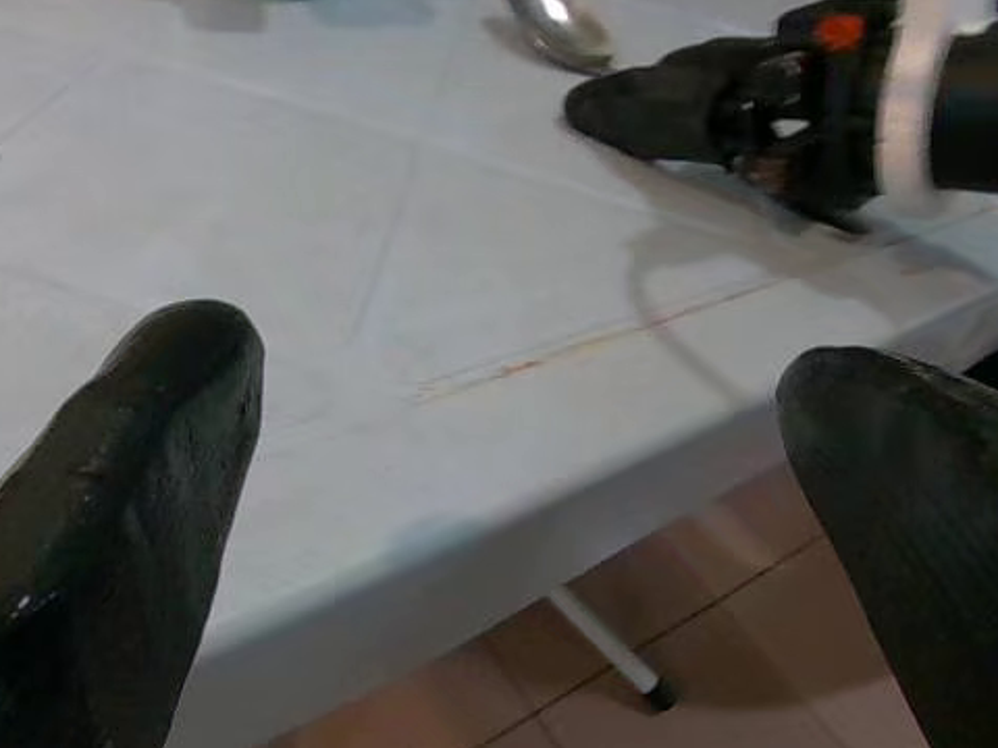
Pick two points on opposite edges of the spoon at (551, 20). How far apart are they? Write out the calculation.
Real size: about 2.6 cm
Opposite edges: (529, 40), (577, 0)
Size in pixels = sqrt((577 - 529)^2 + (40 - 0)^2) = 62 px
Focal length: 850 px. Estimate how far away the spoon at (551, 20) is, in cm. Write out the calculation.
Depth = focal length * real size / size in pixels = 850 * 2.6 / 62 = 35.6 cm
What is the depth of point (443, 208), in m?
0.239
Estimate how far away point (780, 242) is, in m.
0.257
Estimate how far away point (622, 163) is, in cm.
28.1
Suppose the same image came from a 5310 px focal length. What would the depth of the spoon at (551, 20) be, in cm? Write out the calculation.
Depth = focal length * real size / size in pixels = 5310 * 2.6 / 62 = 222.7 cm
